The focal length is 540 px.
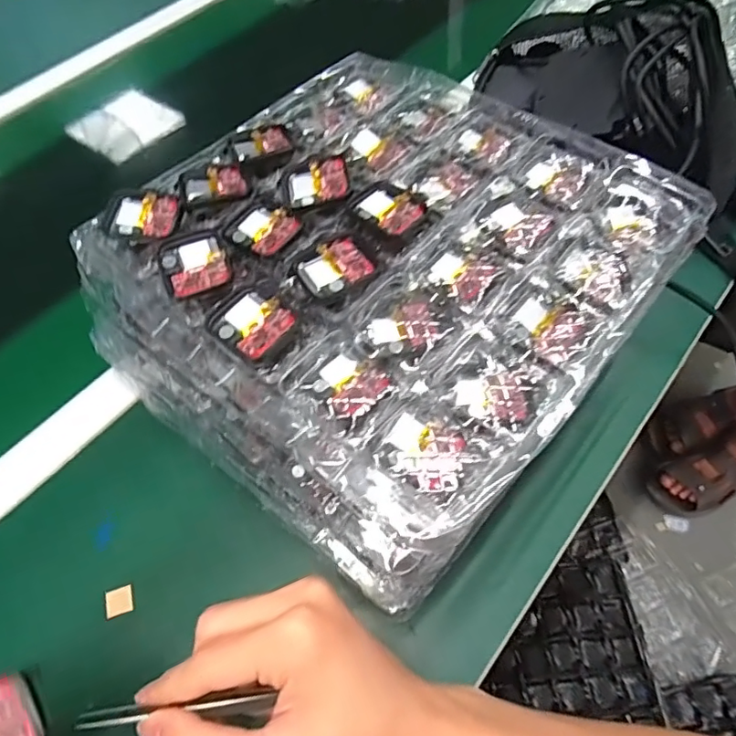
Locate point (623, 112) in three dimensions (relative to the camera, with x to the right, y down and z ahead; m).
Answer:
(0.203, -0.203, 0.429)

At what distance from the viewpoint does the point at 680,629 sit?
902mm

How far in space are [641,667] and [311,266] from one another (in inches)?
35.15

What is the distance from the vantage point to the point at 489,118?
371 mm

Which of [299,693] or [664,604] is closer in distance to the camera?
[299,693]

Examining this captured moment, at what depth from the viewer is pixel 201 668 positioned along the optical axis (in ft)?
0.790

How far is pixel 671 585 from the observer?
37.24 inches

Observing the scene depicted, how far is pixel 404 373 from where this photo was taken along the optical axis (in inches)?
10.53

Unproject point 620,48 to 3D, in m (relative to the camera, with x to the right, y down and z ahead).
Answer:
(0.203, -0.256, 0.433)

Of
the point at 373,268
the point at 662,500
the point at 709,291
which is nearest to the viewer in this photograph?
the point at 373,268

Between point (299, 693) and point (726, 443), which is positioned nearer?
point (299, 693)

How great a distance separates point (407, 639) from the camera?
0.313 m

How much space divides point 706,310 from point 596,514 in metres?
0.732

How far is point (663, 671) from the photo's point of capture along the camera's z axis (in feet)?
2.915

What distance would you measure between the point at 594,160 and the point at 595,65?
16.5 cm

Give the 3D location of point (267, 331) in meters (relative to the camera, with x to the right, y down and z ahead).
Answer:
(-0.051, -0.018, 0.273)

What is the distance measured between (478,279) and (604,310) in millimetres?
67

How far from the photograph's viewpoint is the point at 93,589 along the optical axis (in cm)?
33.6

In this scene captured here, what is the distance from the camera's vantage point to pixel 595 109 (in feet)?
1.469

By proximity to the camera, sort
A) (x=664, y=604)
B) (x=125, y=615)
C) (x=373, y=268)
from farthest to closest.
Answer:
(x=664, y=604) → (x=125, y=615) → (x=373, y=268)

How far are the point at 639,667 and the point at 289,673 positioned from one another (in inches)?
33.39

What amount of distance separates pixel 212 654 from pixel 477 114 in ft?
1.184

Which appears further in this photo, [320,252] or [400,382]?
[320,252]
